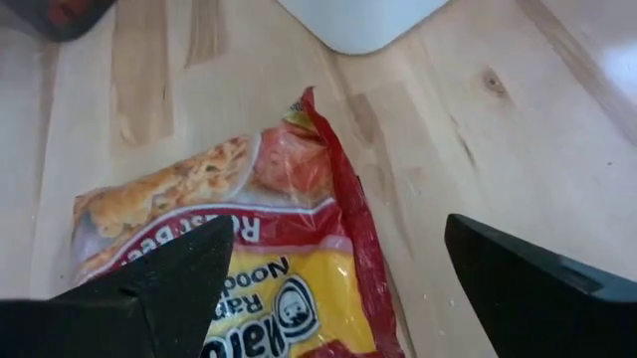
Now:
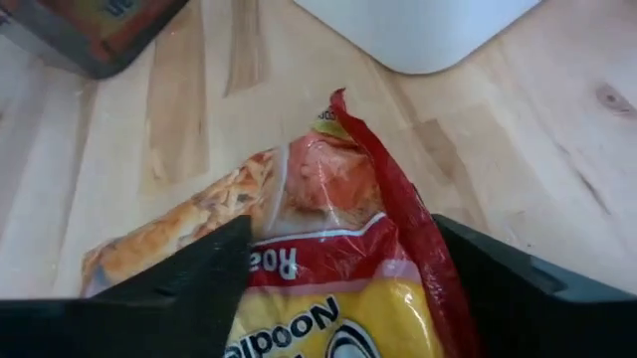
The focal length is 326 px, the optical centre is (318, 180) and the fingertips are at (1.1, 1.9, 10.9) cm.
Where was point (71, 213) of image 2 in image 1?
[43, 169]
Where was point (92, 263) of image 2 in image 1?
[81, 207]
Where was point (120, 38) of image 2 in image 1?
[81, 2]
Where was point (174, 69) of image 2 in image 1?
[137, 36]
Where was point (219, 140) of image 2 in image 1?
[182, 108]
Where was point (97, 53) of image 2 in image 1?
[57, 16]
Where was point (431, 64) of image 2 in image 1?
[365, 46]
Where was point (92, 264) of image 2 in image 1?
[81, 208]
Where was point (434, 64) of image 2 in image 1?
[367, 46]
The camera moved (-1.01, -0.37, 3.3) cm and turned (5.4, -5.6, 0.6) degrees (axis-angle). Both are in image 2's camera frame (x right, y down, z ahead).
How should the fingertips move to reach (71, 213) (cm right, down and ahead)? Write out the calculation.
In image 1: (43, 169)
Lens distortion: small
Corrected for the turn = (43, 169) rotated by (-5.4, 5.6, -0.6) degrees = (93, 202)
Parallax in x = 93 - 71 = 22 px
Pixels from centre = 93 - 318 = -225 px
Depth = (focal length * move right - pixels from centre * move ahead) / parallax = (326 * (-1.01) - (-225) * 3.3) / 22 = (-329.26 - (-742.5)) / 22 = 413.24 / 22 = 18.8 cm
Right of the camera: about -14.5 cm
Down from the camera: about 1.9 cm
Offset = (right, down, depth) - fingertips = (-14.5, 1.9, 18.8) - (1.1, 1.9, 10.9) = (-15.6, 0.0, 7.9) cm
Between the fingers? no
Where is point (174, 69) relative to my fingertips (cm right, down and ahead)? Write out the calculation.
In image 1: (137, 36)
Lens distortion: small
Corrected for the turn = (137, 36) rotated by (-5.4, 5.6, -0.6) degrees = (181, 79)
Parallax in y = 79 - 69 = 10 px
Pixels from centre = 79 - 180 = -101 px
Depth = (focal length * move down - pixels from centre * move ahead) / parallax = (326 * (-0.37) - (-101) * 3.3) / 10 = (-120.62 - (-333.3)) / 10 = 212.68 / 10 = 21.3 cm
Right of the camera: about -9.4 cm
Down from the camera: about -7.4 cm
Offset = (right, down, depth) - fingertips = (-9.4, -7.4, 21.3) - (1.1, 1.9, 10.9) = (-10.5, -9.3, 10.4) cm
Between the fingers? no
